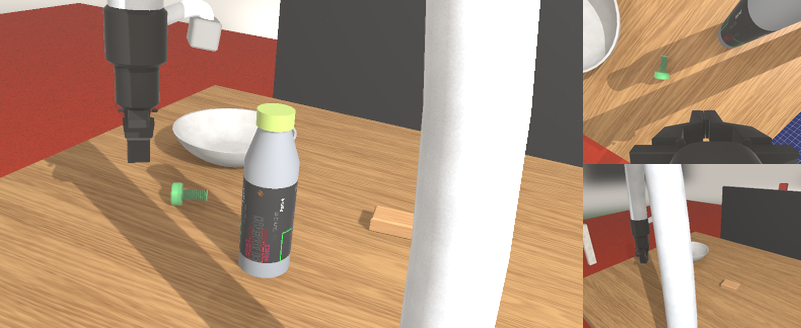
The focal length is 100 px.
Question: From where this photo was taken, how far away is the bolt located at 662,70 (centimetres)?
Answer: 15.5

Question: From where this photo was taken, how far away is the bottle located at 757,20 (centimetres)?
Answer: 7.7

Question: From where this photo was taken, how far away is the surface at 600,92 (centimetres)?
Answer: 17.4

